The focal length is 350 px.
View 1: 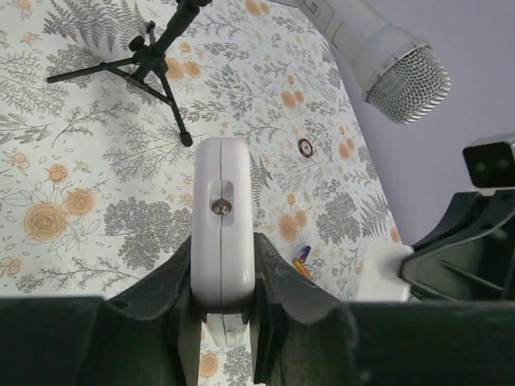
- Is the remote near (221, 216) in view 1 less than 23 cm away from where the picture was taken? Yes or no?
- yes
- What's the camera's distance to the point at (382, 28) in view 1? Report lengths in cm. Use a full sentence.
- The distance between the camera and the point at (382, 28) in view 1 comes out to 22.3 cm.
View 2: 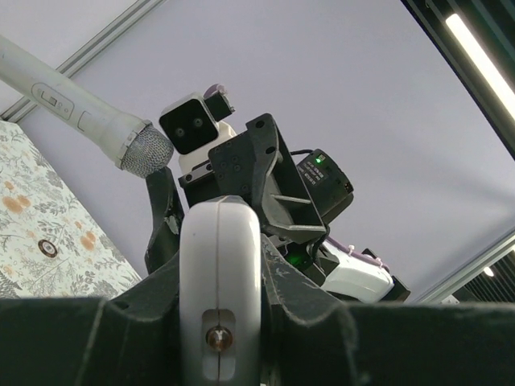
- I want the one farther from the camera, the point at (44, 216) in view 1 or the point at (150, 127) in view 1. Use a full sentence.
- Checking the point at (44, 216) in view 1 against the point at (150, 127) in view 1, the farther from the camera turns out to be the point at (150, 127) in view 1.
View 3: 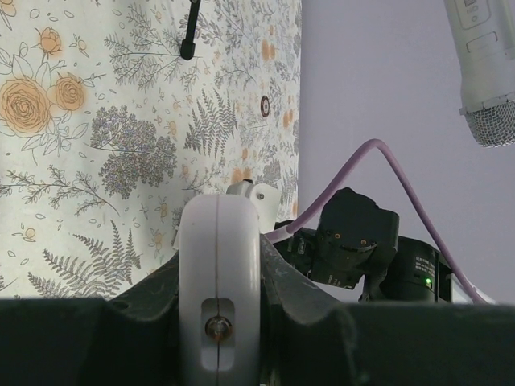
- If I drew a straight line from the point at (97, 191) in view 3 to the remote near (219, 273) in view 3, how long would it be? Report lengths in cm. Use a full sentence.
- Between the point at (97, 191) in view 3 and the remote near (219, 273) in view 3, the distance is 27.6 cm.
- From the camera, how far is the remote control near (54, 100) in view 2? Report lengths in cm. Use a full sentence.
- Measured from the camera, the remote control near (54, 100) in view 2 is 26.5 cm away.
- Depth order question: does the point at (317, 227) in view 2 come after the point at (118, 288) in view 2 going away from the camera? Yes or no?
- no
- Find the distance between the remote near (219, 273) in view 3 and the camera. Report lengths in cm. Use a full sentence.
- The camera is separated from the remote near (219, 273) in view 3 by 6.6 cm.
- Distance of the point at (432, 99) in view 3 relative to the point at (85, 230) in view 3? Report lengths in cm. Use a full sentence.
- The 3D distance between the point at (85, 230) in view 3 and the point at (432, 99) in view 3 comes to 78.2 cm.
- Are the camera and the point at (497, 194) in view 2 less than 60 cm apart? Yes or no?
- no
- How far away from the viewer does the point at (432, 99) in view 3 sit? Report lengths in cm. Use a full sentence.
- The photo places the point at (432, 99) in view 3 at a depth of 80.2 cm.
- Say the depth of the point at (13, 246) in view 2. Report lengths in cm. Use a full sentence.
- The estimated depth of the point at (13, 246) in view 2 from the camera is 53.9 cm.
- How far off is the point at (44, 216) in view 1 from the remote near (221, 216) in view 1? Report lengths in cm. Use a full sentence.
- The vector from the remote near (221, 216) in view 1 to the point at (44, 216) in view 1 has a length of 32.5 cm.
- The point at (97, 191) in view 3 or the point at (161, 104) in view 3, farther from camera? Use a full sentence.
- Measured from the camera, the farther of the point at (97, 191) in view 3 and the point at (161, 104) in view 3 is the point at (161, 104) in view 3.
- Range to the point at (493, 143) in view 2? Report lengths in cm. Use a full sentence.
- The distance between the camera and the point at (493, 143) in view 2 comes out to 89.9 cm.
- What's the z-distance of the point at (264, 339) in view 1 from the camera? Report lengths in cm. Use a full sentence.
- The distance between the camera and the point at (264, 339) in view 1 comes out to 8.6 cm.
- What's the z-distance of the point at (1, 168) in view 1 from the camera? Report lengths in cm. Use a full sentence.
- The distance between the lens and the point at (1, 168) in view 1 is 32.8 cm.
